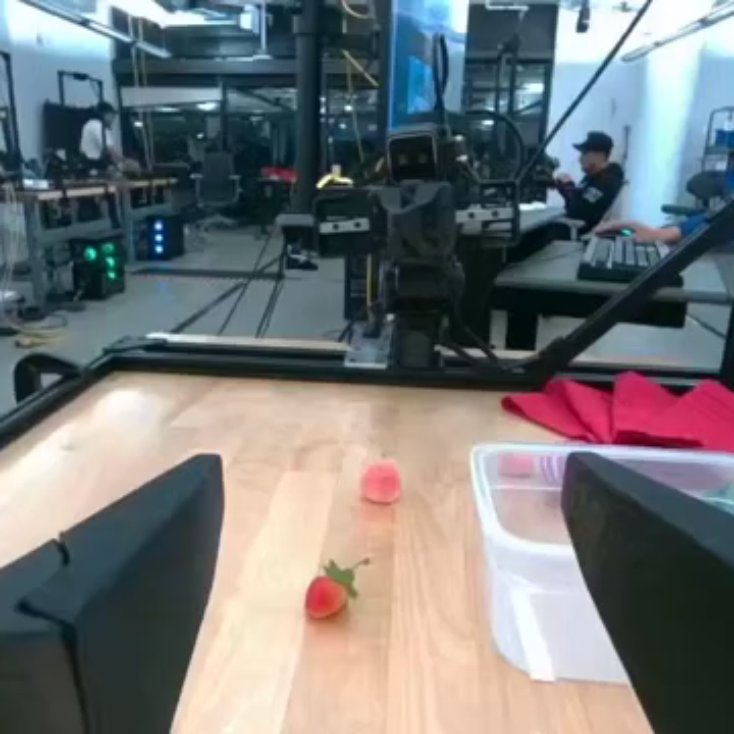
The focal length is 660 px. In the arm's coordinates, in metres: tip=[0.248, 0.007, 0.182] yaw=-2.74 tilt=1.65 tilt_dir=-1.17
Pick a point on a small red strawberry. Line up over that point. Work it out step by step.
Small red strawberry: at (331, 588)
Spot straight below the gripper: below the picture
Error right in the picture ≈ -0.012 m
Error up in the picture ≈ 0.234 m
Picture right, in the arm's axes = (cos(yaw), sin(yaw)) = (cos(-2.74), sin(-2.74)) = (-0.920, -0.391)
Picture up, in the arm's axes = (-sin(yaw), cos(yaw)) = (0.391, -0.920)
Move = error right * picture right + error up * picture up = -0.012 * (-0.920, -0.391) + 0.234 * (0.391, -0.920) = (0.103, -0.211) m
Goal = tip + move = (0.248, 0.007) + (0.103, -0.211) = (0.351, -0.204) m
Length of the move = sqrt(0.103^2 + (-0.211)^2) = 0.235 m
Already lined up (within 0.02 m)? 0.235 >= 0.02, so no
